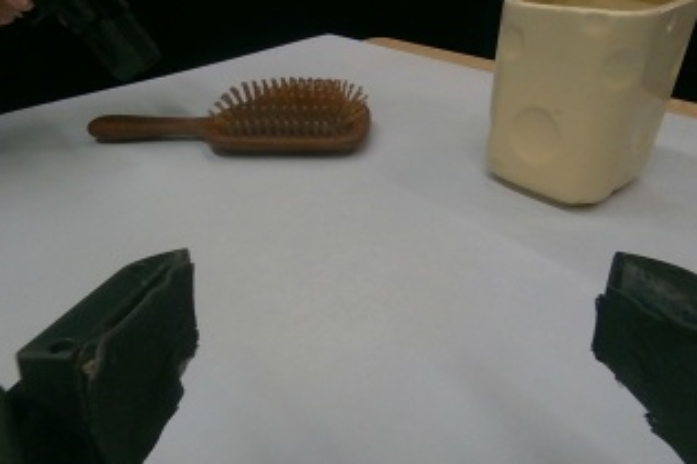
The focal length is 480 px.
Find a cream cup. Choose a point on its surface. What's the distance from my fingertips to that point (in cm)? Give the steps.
Where the fingertips would meet: at (384, 277), depth ≈ 11.2 cm
Cream cup: at (589, 89), depth ≈ 24.4 cm
Forward = object depth - fingertip depth = 24.4 - 11.2 = 13.2 cm
Right of the fingertips ≈ 11.5 cm
Down from the fingertips ≈ -8.8 cm
Total distance = sqrt(forward^2 + right^2 + down^2) = sqrt(13.2^2 + 11.5^2 + (-8.8)^2) = 19.6 cm
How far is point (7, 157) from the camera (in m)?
0.404
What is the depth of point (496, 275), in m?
0.245
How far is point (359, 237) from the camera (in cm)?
27.9
